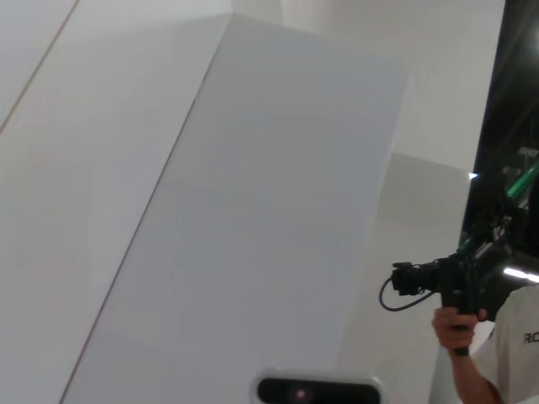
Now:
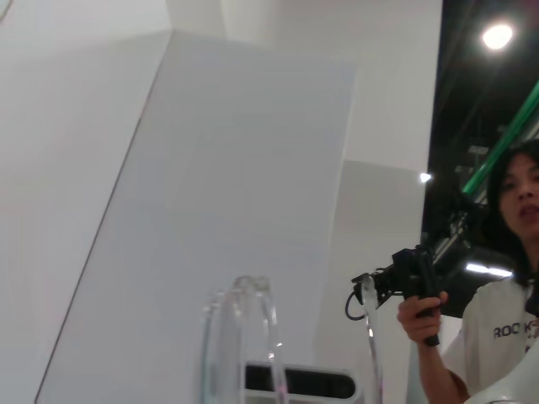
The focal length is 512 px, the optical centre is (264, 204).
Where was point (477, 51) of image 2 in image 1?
[536, 51]
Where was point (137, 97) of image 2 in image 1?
[194, 78]
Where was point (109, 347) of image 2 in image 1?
[151, 315]
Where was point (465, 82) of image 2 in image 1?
[521, 83]
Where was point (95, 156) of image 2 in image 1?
[151, 134]
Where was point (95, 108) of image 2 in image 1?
[155, 88]
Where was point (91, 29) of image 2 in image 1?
[158, 11]
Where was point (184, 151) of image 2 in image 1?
[235, 135]
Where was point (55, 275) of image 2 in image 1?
[107, 243]
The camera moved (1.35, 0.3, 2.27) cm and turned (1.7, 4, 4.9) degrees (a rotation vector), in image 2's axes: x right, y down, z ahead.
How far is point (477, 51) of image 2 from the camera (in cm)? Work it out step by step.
Same point in image 1: (536, 51)
Lens distortion: small
Without the rotation = (536, 51) rotated by (-1.7, -4, -4.9) degrees = (477, 52)
Shift in y = 52 - 51 = 1 px, too small to triangulate
Depth ≈ 392.4 cm
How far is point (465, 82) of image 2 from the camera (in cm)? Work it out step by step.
Same point in image 1: (521, 83)
Lens distortion: small
Without the rotation = (521, 83) rotated by (-1.7, -4, -4.9) degrees = (466, 83)
Shift in x = 466 - 465 = 1 px, too small to triangulate
Depth ≈ 425.9 cm
